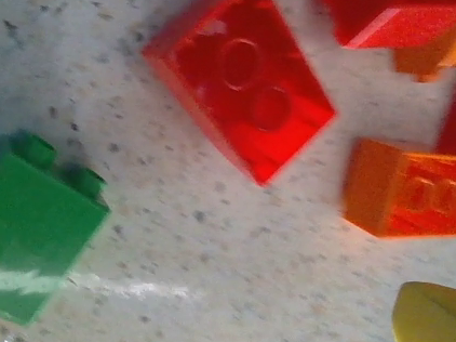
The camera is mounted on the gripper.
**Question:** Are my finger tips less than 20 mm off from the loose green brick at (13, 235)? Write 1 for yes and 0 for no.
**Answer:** 0

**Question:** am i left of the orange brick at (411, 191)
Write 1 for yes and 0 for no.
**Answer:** 1

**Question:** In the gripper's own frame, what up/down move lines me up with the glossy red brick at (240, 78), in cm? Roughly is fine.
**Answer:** up 4

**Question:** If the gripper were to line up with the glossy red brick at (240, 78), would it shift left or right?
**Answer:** right

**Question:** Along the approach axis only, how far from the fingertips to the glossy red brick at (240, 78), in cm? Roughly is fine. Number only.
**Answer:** 4

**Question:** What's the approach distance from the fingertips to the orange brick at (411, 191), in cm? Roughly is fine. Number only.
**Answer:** 6

